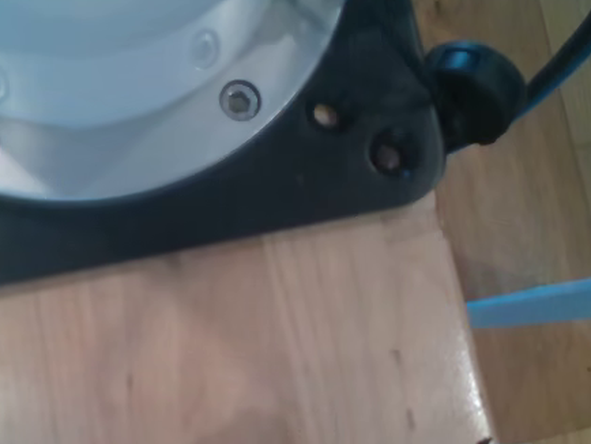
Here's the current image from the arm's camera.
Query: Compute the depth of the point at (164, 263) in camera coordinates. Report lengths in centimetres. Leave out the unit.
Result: 18.2
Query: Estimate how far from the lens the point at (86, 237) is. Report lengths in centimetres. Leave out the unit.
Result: 16.4
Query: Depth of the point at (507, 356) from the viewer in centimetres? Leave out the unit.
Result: 104.8
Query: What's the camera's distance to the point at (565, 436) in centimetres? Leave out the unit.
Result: 104.7
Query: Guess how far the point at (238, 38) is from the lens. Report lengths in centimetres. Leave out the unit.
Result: 12.2
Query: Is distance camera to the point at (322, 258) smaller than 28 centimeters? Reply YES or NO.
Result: YES
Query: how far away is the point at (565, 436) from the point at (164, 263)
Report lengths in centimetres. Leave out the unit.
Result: 97.2
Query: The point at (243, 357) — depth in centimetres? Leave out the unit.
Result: 18.2
